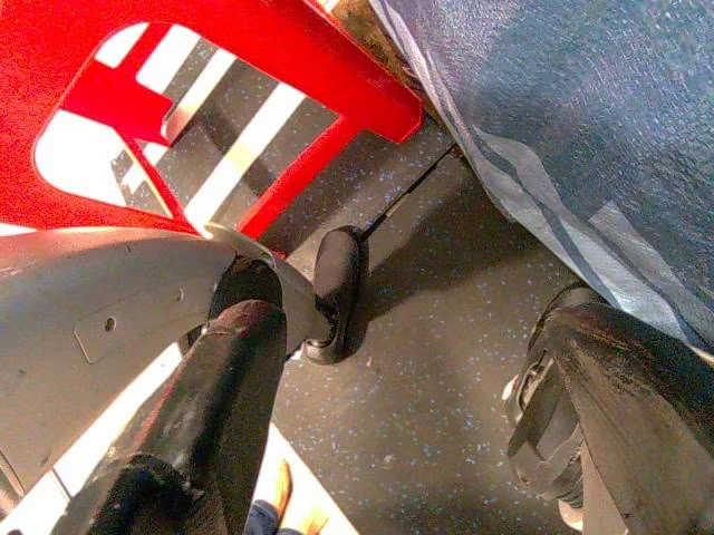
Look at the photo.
(1) Need depth of the red stool @ (x=280, y=46) from the camera.
(A) 702 millimeters (B) 378 millimeters
Solution: B
(2) Taking depth into account, what's the distance between the black caster wheel @ (x=337, y=290) and the blue-grey cover @ (x=580, y=134)?
(A) 482 millimeters (B) 795 millimeters
Solution: A
(3) Estimate the distance between the camera and the black caster wheel @ (x=337, y=290).
(A) 1090 millimeters (B) 642 millimeters
Solution: B
(4) Camera-to-blue-grey cover @ (x=580, y=134) range?
(A) 183 millimeters (B) 393 millimeters (C) 85 millimeters (D) 844 millimeters
Solution: A
(5) What's the camera's distance to pixel (x=490, y=460)?
(A) 279 millimeters (B) 607 millimeters (C) 1323 millimeters
Solution: B
(6) Find the distance between pixel (x=444, y=219) and the camera.
(A) 2060 millimeters (B) 614 millimeters (C) 1125 millimeters
Solution: B
